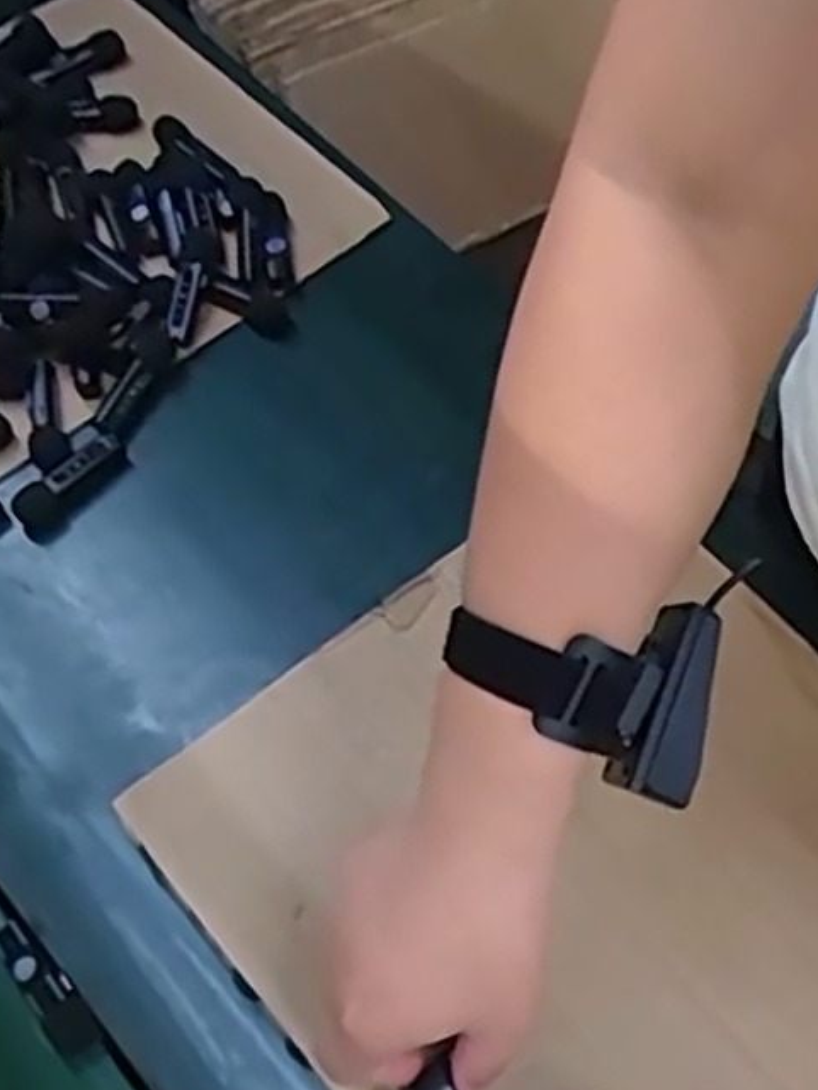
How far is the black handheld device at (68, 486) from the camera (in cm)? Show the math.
Edges: (21, 528), (119, 439)
True span ≈ 7.0 cm
Span in pixels = √((119 − 21)² + (528 − 439)²) = 132 px
Focal length ≈ 1170 px
Distance from the camera = focal length × true span / span in pixels = 1170 × 7.0 / 132 = 62.0 cm
